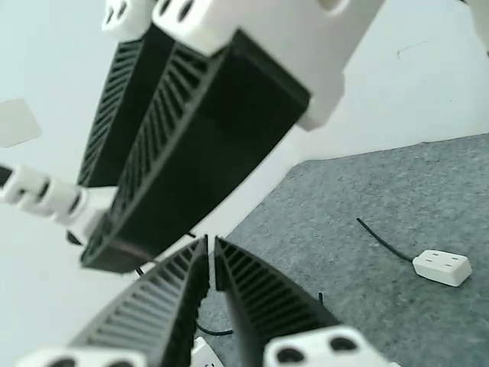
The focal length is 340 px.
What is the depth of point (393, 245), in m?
0.46
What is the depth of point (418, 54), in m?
0.59
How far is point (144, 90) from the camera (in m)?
0.10
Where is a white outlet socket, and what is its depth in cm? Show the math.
Location: (441, 266)
Endpoints: (438, 281), (445, 252)
Apparent size = sqrt((445 - 438)^2 + (281 - 252)^2) = 30 px
Real size: about 3.3 cm
Distance = focal length * real size / apparent size = 340 * 3.3 / 30 = 37.4 cm
